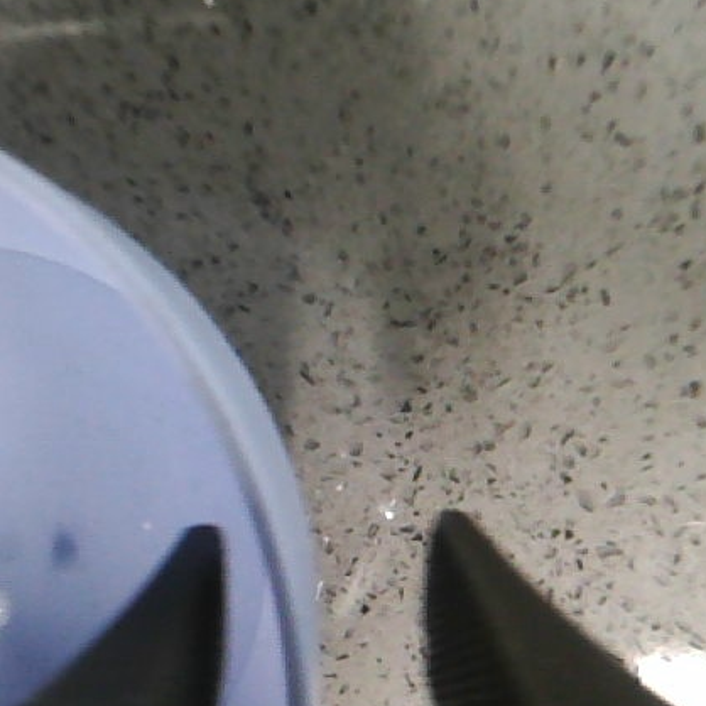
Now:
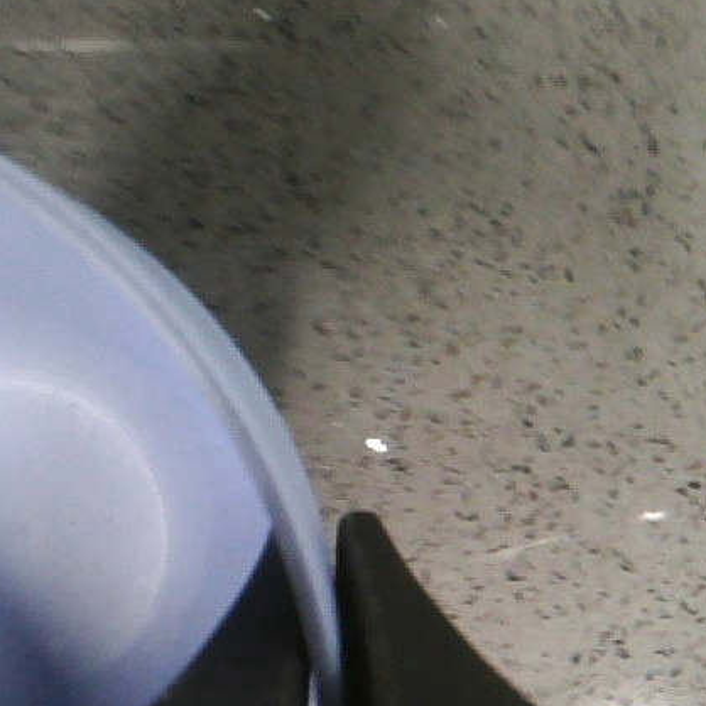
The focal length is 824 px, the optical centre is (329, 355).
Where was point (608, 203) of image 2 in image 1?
[649, 207]
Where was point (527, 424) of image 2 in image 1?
[566, 479]
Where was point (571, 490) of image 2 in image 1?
[625, 556]
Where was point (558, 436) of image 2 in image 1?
[604, 492]
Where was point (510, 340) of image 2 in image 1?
[538, 379]
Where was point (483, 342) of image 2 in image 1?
[506, 382]
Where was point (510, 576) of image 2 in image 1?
hidden
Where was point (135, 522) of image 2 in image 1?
hidden
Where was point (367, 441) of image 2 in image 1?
[374, 507]
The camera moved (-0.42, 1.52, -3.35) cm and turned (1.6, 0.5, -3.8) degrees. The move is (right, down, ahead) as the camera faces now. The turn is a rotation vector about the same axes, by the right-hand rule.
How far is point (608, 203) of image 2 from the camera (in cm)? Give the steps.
Match in image 1: (649, 207)
Lens distortion: small
Without the rotation = (649, 207) rotated by (-1.6, -0.5, 3.8) degrees = (648, 252)
Shift in y = 252 - 203 = 49 px
Pixels from centre = 252 - 355 = -103 px
Depth = (focal length * move down - pixels from centre * move ahead) / shift = (824 * 1.52 - (-103) * (-3.35)) / 49 = (1252.48 - 345.05) / 49 = 907.43 / 49 = 18.5 cm
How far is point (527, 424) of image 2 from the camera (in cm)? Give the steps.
Match in image 1: (566, 479)
Lens distortion: small
Without the rotation = (566, 479) rotated by (-1.6, -0.5, 3.8) degrees = (550, 518)
Shift in y = 518 - 424 = 94 px
Pixels from centre = 518 - 355 = 163 px
Depth = (focal length * move down - pixels from centre * move ahead) / shift = (824 * 1.52 - 163 * (-3.35)) / 94 = (1252.48 - (-546.05)) / 94 = 1798.53 / 94 = 19.1 cm
